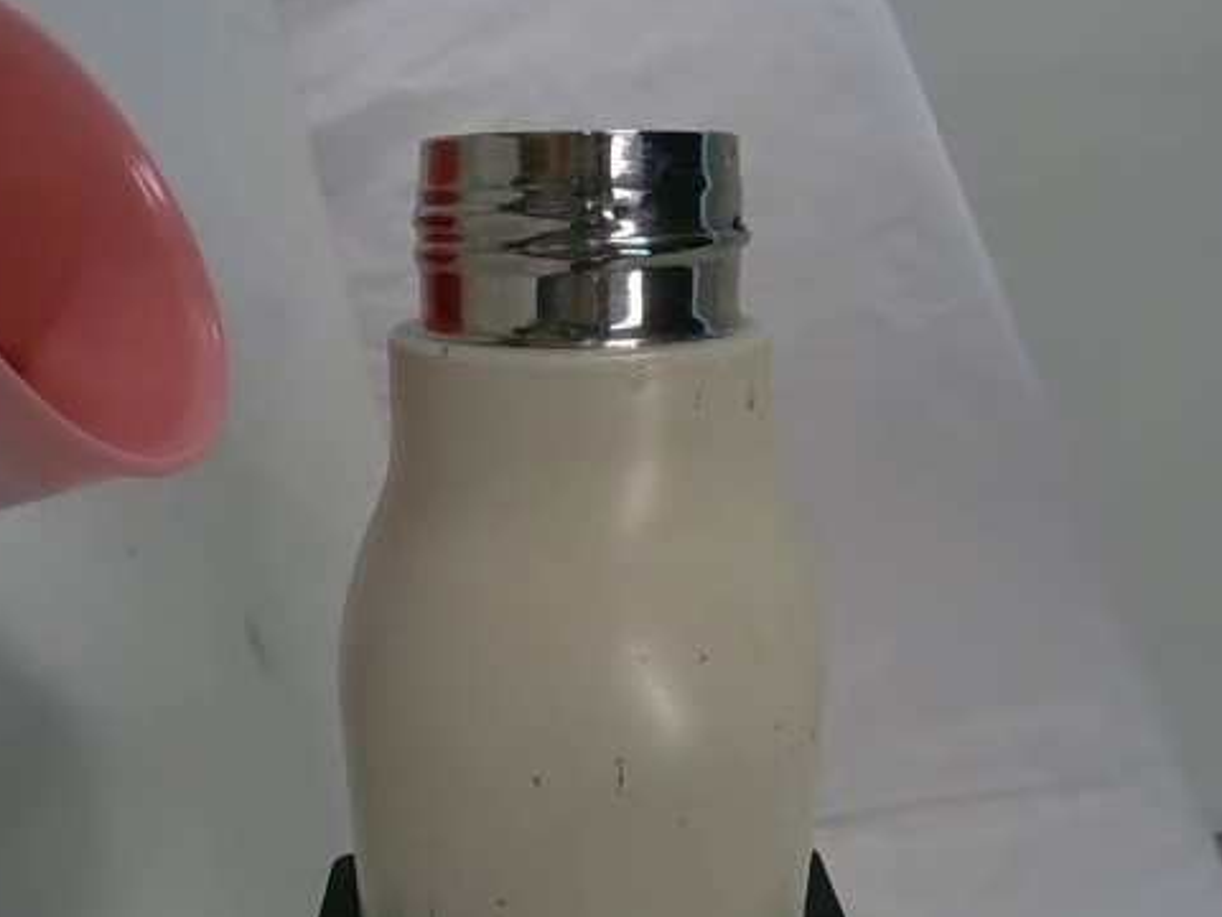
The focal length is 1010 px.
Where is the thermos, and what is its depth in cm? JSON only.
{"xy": [581, 724], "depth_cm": 11.3}
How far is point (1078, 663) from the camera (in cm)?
46.2
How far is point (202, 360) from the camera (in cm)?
15.9
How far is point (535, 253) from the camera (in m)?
0.11
